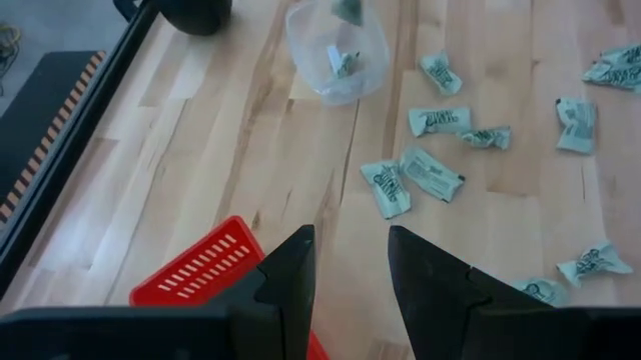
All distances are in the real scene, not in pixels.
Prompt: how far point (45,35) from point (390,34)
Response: 278.1 centimeters or so.

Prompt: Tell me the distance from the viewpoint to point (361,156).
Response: About 33.7 centimeters from the camera.

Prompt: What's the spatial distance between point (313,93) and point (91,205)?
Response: About 29.9 centimeters, straight-line.

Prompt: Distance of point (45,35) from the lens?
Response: I'd say 218.3 centimeters.

